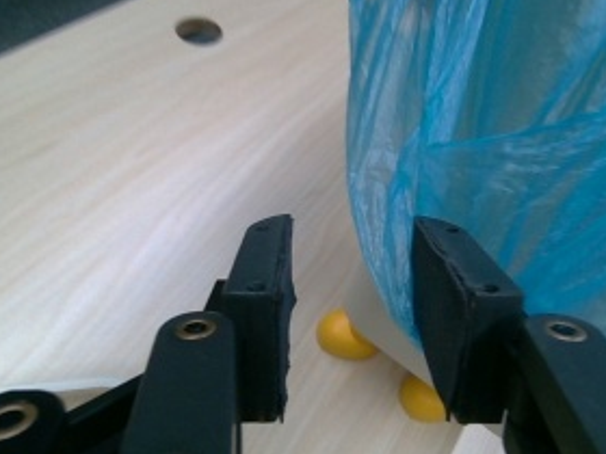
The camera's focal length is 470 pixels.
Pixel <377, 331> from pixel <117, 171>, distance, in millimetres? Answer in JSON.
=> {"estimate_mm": 254}
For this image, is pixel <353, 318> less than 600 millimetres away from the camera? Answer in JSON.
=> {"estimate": true}
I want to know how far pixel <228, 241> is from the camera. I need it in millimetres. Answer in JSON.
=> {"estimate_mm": 372}
